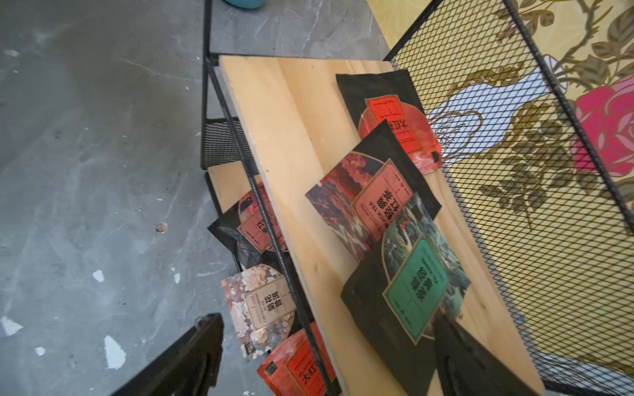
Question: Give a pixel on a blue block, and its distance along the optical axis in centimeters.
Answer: I can't see the blue block here.

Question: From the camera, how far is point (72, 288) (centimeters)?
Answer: Close to 19.0 centimetres.

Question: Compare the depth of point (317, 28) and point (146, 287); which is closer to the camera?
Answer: Point (146, 287) is in front.

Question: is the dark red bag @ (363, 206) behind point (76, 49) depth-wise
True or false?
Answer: False.

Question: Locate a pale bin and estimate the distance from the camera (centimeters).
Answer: I can't spot any pale bin.

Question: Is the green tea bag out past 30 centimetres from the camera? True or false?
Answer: False.

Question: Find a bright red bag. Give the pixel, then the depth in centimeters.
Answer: (397, 130), 17.5 centimetres

